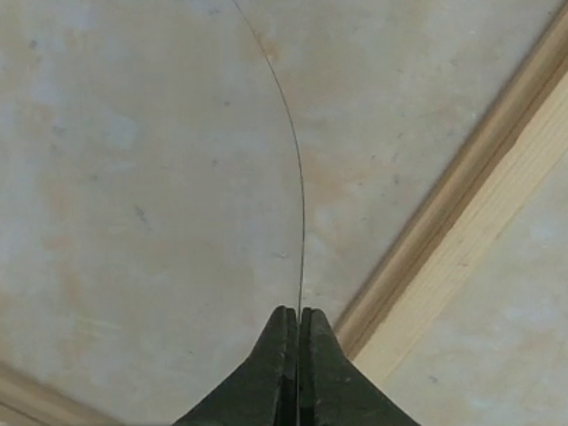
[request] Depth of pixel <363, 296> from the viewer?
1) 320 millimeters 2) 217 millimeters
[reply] 2)
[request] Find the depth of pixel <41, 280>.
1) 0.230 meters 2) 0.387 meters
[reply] 1)
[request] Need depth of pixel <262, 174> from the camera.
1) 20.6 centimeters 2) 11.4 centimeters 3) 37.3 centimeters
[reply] 1)
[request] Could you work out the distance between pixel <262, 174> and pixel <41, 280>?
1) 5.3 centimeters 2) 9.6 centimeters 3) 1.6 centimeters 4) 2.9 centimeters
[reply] 2)
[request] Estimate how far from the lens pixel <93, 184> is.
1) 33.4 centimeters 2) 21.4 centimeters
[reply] 2)
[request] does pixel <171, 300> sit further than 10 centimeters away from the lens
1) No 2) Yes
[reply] 2)
